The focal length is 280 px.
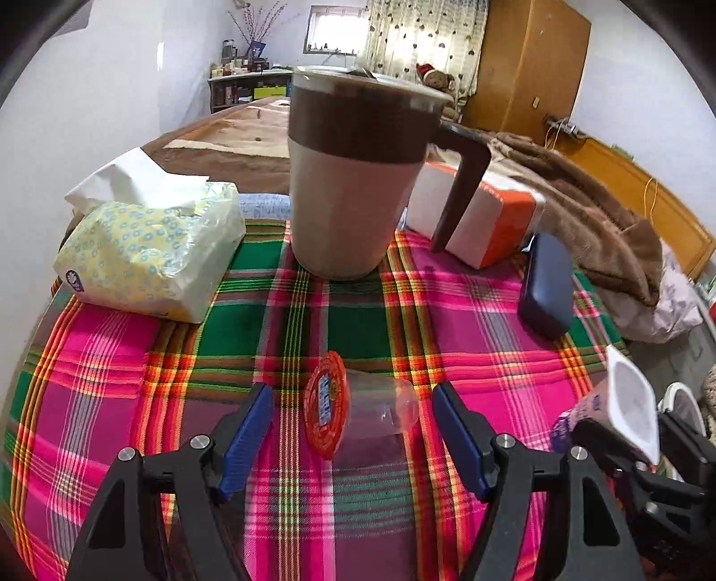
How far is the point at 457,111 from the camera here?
70.52 inches

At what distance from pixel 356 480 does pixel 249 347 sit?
89 millimetres

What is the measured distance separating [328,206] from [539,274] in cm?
17.8

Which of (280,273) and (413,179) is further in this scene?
(280,273)

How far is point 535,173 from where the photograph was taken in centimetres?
93.8

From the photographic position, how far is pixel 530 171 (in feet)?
3.080

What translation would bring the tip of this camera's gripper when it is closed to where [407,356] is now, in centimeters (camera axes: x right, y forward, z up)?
(3.0, 2.4, 1.0)

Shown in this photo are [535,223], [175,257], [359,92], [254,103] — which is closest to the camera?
[359,92]

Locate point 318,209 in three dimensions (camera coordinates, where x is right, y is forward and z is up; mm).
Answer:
(-20, 146, 59)

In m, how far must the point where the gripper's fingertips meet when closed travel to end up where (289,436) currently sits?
0.040

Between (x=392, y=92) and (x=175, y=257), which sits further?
(x=175, y=257)

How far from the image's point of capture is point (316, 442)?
10.6 cm

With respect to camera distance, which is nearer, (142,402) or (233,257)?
(142,402)

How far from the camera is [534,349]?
171mm

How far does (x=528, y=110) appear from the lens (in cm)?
119.1

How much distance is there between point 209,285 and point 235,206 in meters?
0.061

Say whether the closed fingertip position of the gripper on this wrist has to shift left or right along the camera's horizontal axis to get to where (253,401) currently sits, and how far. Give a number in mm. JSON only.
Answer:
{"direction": "left", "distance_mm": 38}

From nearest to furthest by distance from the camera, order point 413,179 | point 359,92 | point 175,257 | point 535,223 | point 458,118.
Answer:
point 359,92 → point 175,257 → point 413,179 → point 535,223 → point 458,118

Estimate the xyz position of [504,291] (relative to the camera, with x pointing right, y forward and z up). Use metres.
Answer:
(0.125, 0.207, 0.019)

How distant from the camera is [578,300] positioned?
8.74 inches

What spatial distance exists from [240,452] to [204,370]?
72 millimetres

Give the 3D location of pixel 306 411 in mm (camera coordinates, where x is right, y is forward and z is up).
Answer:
(-22, 119, -45)

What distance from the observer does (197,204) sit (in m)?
0.137

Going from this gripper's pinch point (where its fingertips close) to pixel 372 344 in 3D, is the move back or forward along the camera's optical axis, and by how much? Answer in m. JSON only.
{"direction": "forward", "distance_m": 0.026}

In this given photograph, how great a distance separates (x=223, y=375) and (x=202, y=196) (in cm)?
11.1

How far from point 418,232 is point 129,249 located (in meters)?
0.226

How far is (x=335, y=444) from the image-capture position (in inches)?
3.70
